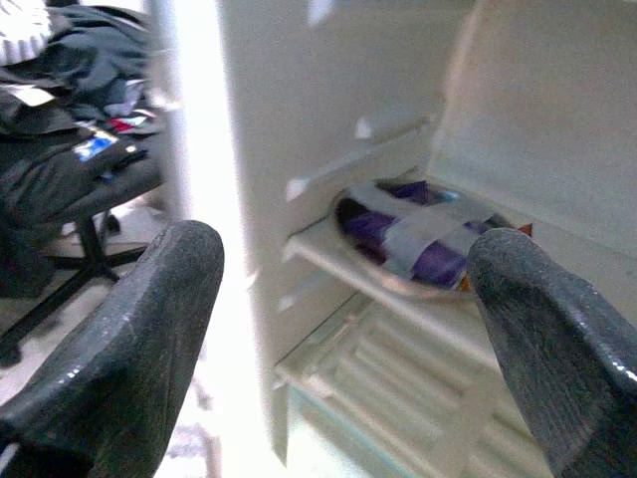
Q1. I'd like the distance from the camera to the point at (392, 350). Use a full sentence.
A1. Judging by eye, the point at (392, 350) is 46.4 cm from the camera.

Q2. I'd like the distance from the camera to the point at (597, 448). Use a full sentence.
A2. Judging by eye, the point at (597, 448) is 6.0 cm from the camera.

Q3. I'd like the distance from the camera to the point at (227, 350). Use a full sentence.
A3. Judging by eye, the point at (227, 350) is 36.2 cm from the camera.

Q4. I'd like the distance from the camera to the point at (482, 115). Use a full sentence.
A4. Judging by eye, the point at (482, 115) is 45.0 cm from the camera.

